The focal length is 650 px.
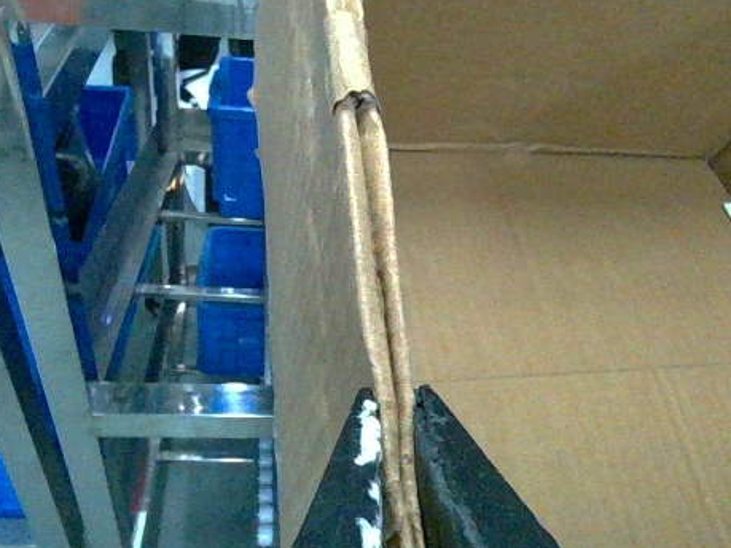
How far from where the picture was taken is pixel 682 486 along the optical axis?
294 mm

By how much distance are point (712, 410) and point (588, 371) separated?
2.48 inches

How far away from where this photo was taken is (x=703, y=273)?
1.222ft

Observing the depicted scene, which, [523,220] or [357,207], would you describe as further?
[523,220]

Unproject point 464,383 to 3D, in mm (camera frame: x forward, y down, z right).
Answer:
(303, 51, 46)

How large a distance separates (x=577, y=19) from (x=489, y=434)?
0.657ft

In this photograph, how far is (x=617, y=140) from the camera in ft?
1.307

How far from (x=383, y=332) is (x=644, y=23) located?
0.293 metres

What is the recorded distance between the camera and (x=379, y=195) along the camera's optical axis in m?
0.101

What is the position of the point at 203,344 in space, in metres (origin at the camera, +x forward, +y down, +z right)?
(1.243, 0.137, -0.314)

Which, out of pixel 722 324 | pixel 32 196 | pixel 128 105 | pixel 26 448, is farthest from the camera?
pixel 128 105

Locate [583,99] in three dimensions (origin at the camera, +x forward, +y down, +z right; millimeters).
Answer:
(363, -98, 121)

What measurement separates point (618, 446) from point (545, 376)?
44mm

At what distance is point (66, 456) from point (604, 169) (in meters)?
0.569

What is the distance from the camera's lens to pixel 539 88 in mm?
351

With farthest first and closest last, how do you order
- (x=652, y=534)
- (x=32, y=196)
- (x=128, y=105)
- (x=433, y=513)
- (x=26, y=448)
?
1. (x=128, y=105)
2. (x=26, y=448)
3. (x=32, y=196)
4. (x=652, y=534)
5. (x=433, y=513)

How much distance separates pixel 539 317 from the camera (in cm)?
33.3

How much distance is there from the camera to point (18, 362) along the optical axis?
1.873ft

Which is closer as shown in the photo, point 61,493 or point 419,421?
point 419,421

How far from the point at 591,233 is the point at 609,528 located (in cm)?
16.4

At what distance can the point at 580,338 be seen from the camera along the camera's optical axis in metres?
0.331

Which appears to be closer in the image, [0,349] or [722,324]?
[722,324]

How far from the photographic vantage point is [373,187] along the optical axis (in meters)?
0.101
